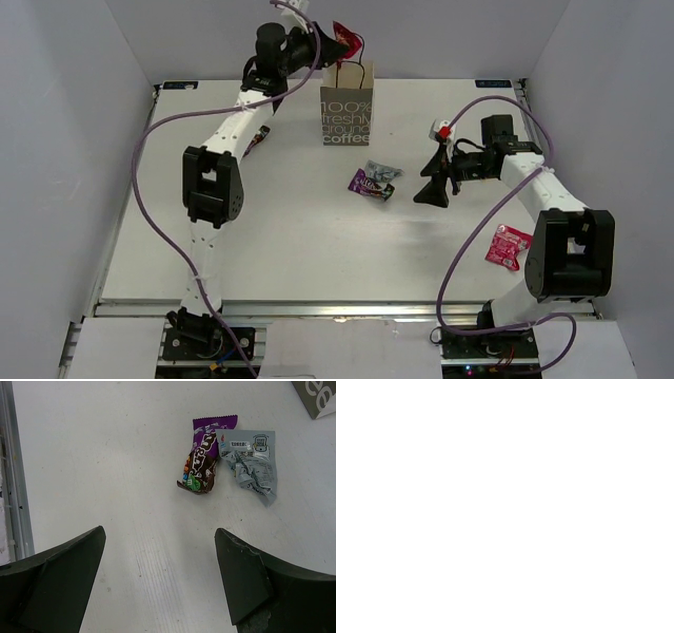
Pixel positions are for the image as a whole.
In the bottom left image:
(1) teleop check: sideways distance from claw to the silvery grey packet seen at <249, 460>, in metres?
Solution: Approximately 0.106 metres right.
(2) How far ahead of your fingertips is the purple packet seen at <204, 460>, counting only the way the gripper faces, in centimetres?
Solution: Still 12.8 centimetres.
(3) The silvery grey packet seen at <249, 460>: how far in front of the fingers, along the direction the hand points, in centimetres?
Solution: Around 12.6 centimetres to go.
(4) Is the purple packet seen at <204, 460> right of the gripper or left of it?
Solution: Right, no doubt.
